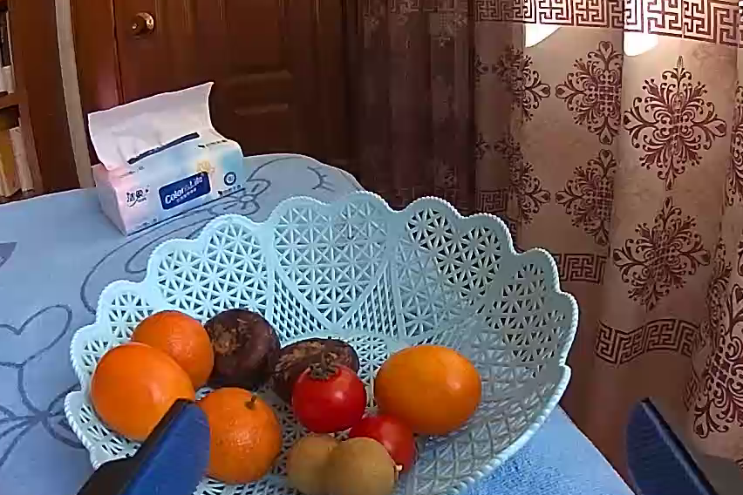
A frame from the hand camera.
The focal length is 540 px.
Looking at this photo, is the light-blue lattice fruit basket or the orange at <135, 383> farther from where the picture was taken?

The light-blue lattice fruit basket.

What would you say the width of the red tomato at <329, 395> is?

29 millimetres.

